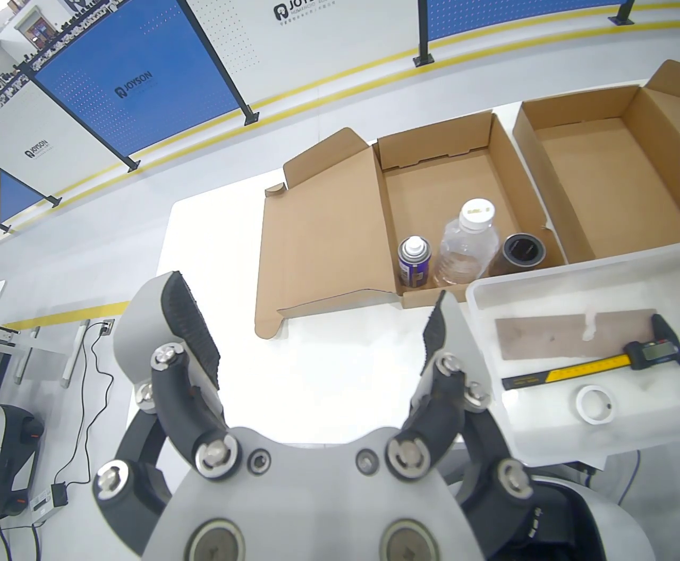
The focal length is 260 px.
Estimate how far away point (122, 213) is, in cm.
226.2
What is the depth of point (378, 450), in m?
0.061
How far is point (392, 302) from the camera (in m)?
0.415
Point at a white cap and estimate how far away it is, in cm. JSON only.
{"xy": [478, 213], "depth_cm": 24.8}
